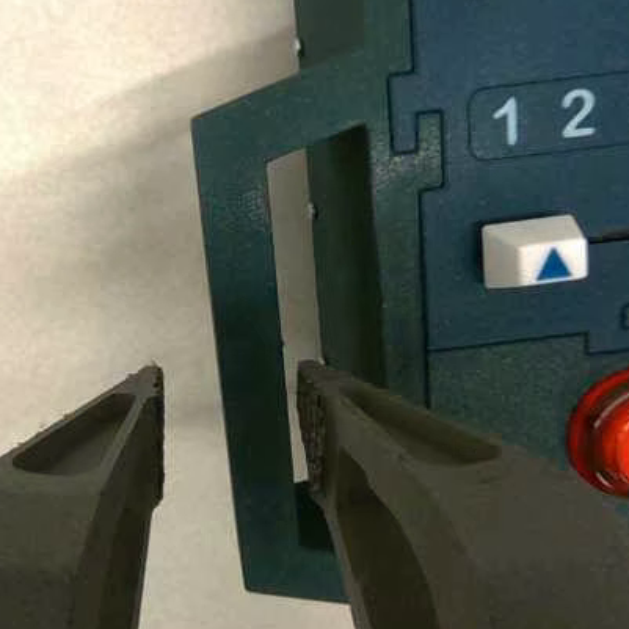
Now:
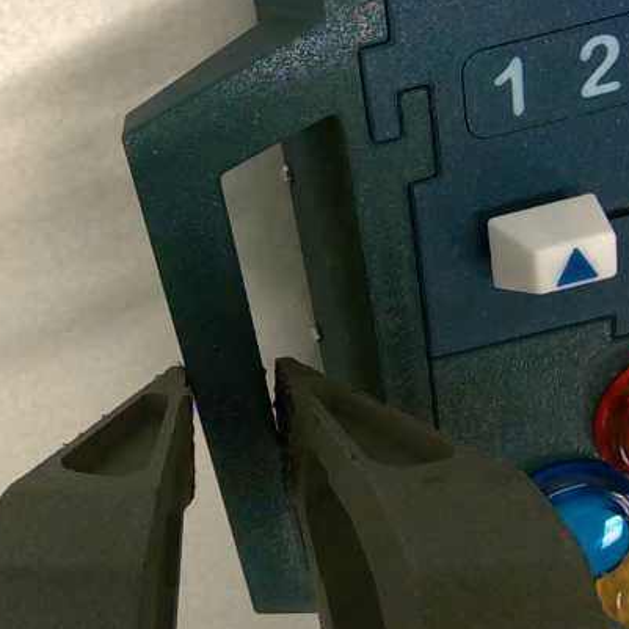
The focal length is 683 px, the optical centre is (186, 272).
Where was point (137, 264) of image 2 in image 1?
hidden
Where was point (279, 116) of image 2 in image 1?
moved
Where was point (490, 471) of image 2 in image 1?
on the gripper
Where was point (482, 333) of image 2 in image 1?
moved
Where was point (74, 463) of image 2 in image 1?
on the gripper
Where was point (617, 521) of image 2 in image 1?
out of view
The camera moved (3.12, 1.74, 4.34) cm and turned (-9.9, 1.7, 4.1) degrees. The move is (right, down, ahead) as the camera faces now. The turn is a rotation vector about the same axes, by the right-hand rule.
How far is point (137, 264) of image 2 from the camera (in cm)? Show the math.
Same point in image 1: hidden, so can't triangulate
Depth ≈ 21.7 cm
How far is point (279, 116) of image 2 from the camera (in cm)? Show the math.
Same point in image 1: it moved, so can't triangulate
Depth ≈ 11.5 cm
